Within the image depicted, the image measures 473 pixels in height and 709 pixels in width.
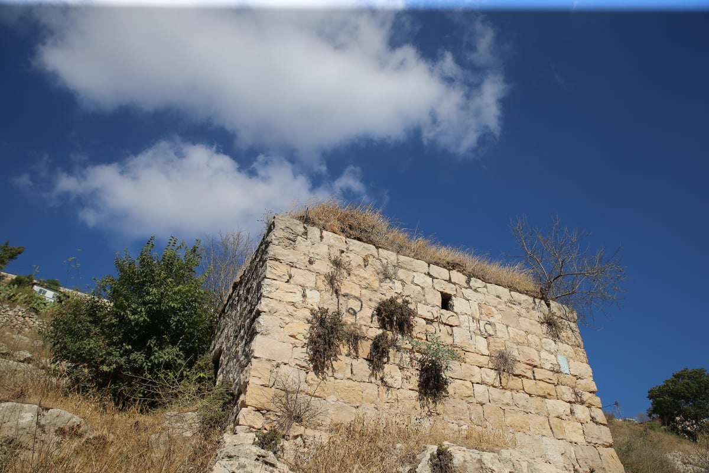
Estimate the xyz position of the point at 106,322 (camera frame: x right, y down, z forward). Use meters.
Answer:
(-4.28, 1.48, 7.49)

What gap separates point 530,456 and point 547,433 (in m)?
1.84

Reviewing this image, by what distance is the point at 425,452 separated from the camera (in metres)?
4.88

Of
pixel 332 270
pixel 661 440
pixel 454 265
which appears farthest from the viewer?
pixel 661 440

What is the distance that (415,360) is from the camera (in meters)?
6.66

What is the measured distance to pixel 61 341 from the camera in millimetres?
7512

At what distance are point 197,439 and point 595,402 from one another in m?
6.90

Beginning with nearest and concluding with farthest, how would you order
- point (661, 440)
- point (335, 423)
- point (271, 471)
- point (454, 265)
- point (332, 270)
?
point (271, 471) → point (335, 423) → point (332, 270) → point (454, 265) → point (661, 440)

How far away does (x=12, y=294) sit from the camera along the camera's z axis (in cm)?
1462

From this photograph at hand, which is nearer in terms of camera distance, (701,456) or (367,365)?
(367,365)

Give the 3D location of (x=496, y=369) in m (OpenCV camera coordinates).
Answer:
(2.38, 2.23, 7.28)

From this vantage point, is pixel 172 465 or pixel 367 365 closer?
pixel 172 465

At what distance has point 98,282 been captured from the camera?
802 centimetres

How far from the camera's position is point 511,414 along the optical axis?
22.8 ft

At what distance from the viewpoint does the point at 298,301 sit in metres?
6.23

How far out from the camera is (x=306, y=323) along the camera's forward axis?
20.0 ft

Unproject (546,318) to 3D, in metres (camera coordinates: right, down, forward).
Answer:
(3.80, 1.62, 8.62)

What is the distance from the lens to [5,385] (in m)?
6.34

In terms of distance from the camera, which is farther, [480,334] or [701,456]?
[701,456]

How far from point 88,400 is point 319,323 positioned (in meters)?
3.65

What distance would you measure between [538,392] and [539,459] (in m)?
1.97

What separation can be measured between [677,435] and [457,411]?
50.3 feet

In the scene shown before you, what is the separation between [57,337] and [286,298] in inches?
178
